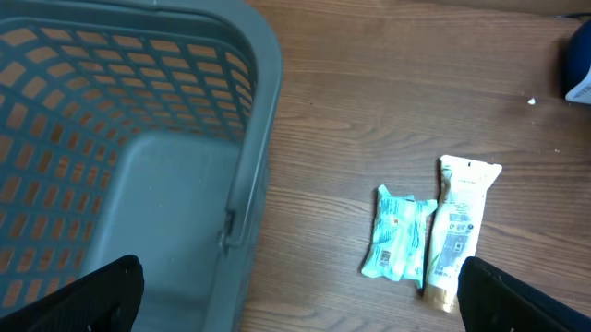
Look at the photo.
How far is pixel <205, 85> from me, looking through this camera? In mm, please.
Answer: approximately 308 millimetres
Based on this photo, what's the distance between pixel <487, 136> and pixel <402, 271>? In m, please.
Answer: approximately 0.254 metres
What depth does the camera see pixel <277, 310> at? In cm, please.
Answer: approximately 41.8 centimetres
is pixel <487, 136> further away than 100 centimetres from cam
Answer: no
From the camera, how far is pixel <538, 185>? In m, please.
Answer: approximately 0.440 metres
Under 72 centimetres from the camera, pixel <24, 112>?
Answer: yes
